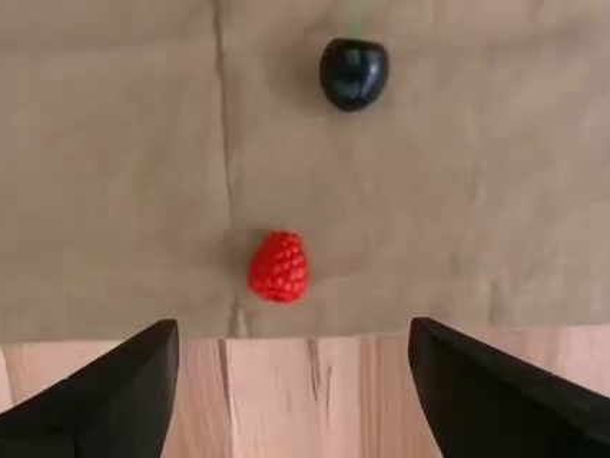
Find the true width of the red raspberry near column 278, row 268. Report lengths in centimeters.

2.2 centimetres.

How far away from the viewer does the red raspberry near column 278, row 268 sit (centimeters)?

17.4 centimetres.

